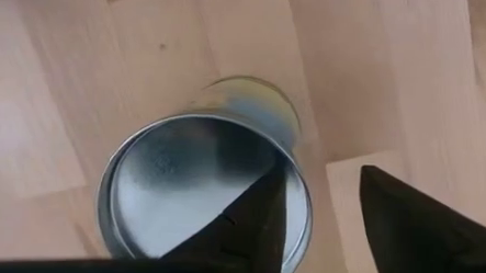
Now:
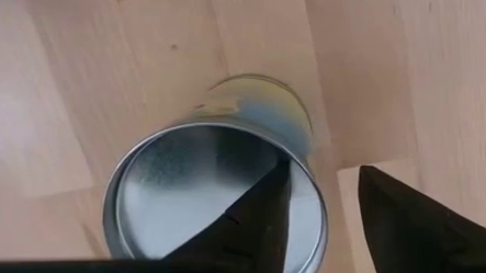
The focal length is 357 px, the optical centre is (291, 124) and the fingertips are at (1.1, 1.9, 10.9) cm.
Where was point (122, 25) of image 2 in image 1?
[113, 26]
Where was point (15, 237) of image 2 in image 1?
[8, 238]
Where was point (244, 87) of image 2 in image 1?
[233, 86]
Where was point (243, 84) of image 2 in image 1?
[232, 84]
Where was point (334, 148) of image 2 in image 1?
[322, 142]
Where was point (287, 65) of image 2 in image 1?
[274, 62]
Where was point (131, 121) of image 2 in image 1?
[123, 120]
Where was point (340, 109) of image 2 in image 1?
[327, 104]
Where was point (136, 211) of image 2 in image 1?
[132, 208]
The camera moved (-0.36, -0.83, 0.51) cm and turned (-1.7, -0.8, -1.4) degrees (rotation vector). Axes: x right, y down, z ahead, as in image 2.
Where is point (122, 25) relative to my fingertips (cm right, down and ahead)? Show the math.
Match in image 1: (113, 26)
Lens distortion: small
Without the rotation = (113, 26) rotated by (1.7, 0.8, 1.4) degrees = (120, 11)
Shift in y = 11 - 25 = -14 px
Pixels from centre = 11 - 124 = -113 px
Depth = (focal length * move down - pixels from centre * move ahead) / shift = (357 * (-0.83) - (-113) * 0.51) / (-14) = (-296.31 - (-57.63)) / (-14) = -238.68 / (-14) = 17.0 cm
Right of the camera = (x - centre x) * depth / focal length = (122 - 291) * 17.0 / 357 = -8.0 cm
Down from the camera = (y - centre y) * depth / focal length = (25 - 124) * 17.0 / 357 = -4.7 cm
Offset = (right, down, depth) - fingertips = (-8.0, -4.7, 17.0) - (1.1, 1.9, 10.9) = (-9.1, -6.6, 6.1) cm
If I closed now, would that point be between the fingertips? no
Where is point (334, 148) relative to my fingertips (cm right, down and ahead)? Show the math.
Match in image 1: (322, 142)
Lens distortion: small
Without the rotation = (322, 142) rotated by (1.7, 0.8, 1.4) degrees = (327, 132)
Shift in y = 132 - 148 = -16 px
Pixels from centre = 132 - 124 = 8 px
Depth = (focal length * move down - pixels from centre * move ahead) / shift = (357 * (-0.83) - 8 * 0.51) / (-16) = (-296.31 - 4.08) / (-16) = -300.39 / (-16) = 18.8 cm
Right of the camera = (x - centre x) * depth / focal length = (334 - 291) * 18.8 / 357 = 2.3 cm
Down from the camera = (y - centre y) * depth / focal length = (148 - 124) * 18.8 / 357 = 1.3 cm
Offset = (right, down, depth) - fingertips = (2.3, 1.3, 18.8) - (1.1, 1.9, 10.9) = (1.2, -0.6, 7.9) cm
If I closed now, would that point be between the fingertips? no
